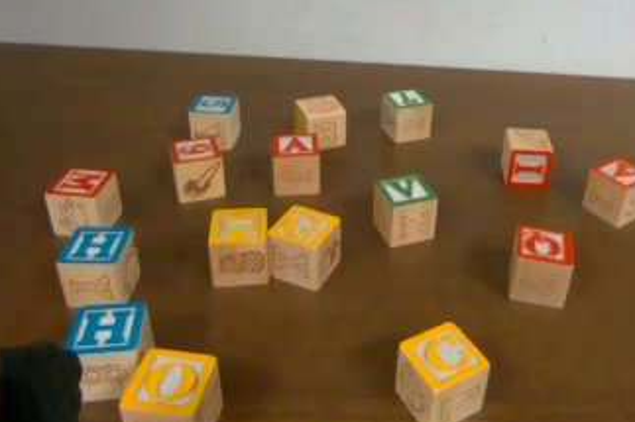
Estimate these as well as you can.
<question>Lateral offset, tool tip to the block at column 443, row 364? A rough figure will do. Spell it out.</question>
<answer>Two centimetres right.</answer>
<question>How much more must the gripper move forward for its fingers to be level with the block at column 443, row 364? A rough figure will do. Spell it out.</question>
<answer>Fourteen centimetres.</answer>
